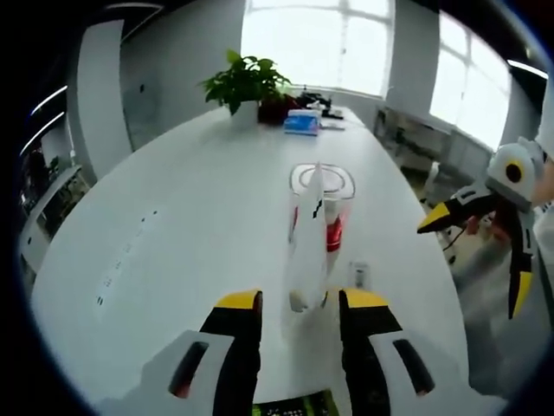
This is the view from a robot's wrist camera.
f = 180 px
depth of the red collar located at (x=335, y=227)	0.13 meters
3D distance between point (x=267, y=322) and the potted plant located at (x=245, y=81)	0.80 meters
camera range to the potted plant located at (x=245, y=81)	0.59 meters
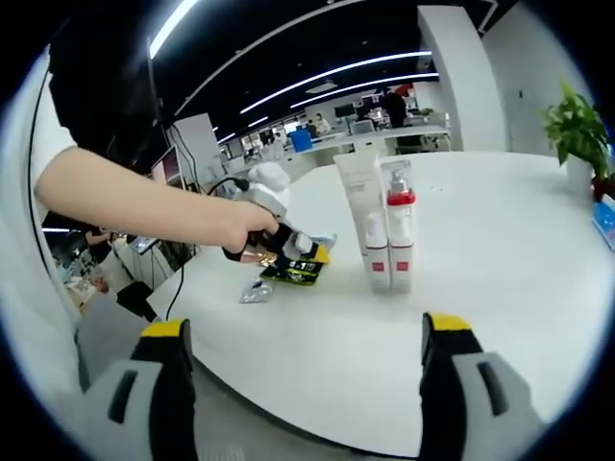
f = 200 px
depth of point (x=434, y=309)	0.20 meters
3D distance between point (x=376, y=339) and the pump bottle located at (x=400, y=235)	0.13 meters
camera range to point (x=389, y=353)	0.18 meters
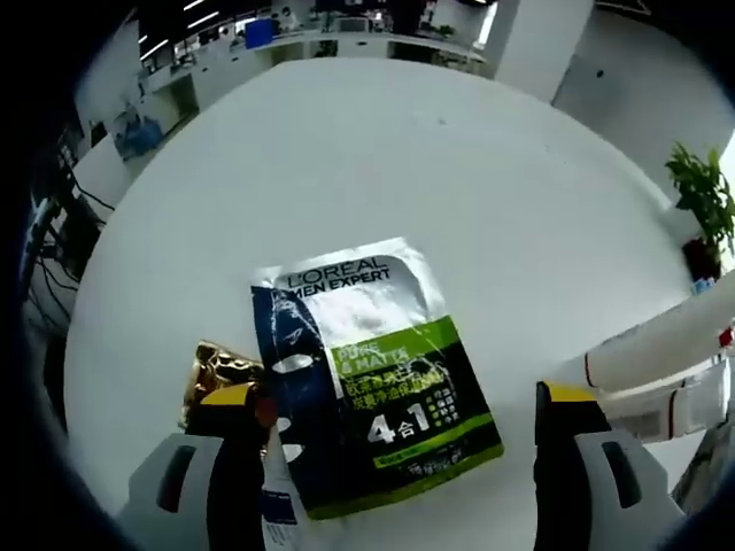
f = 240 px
depth of point (x=544, y=262)	0.19 meters
3D distance between point (x=544, y=262) and the gold packet located at (x=218, y=377)	0.26 meters
camera range to the gold packet located at (x=218, y=377)	0.11 meters
